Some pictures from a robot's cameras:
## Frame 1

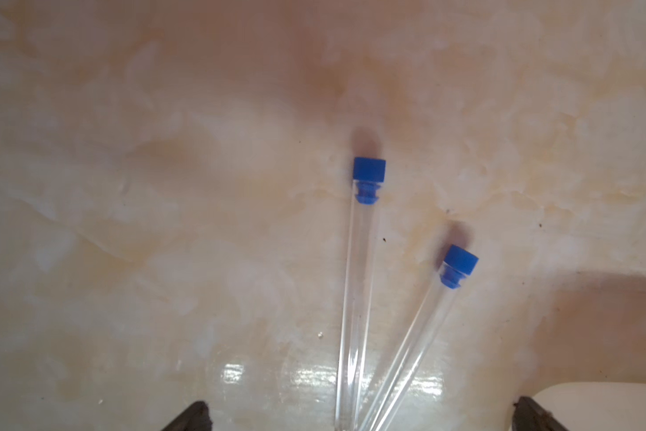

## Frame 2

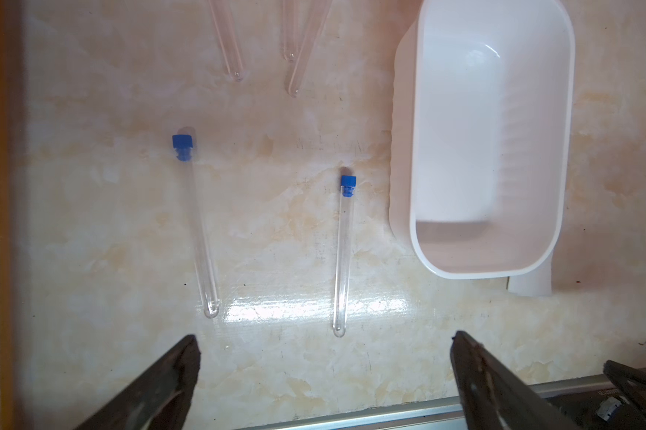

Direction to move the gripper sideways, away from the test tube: right.
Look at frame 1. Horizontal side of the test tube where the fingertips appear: left
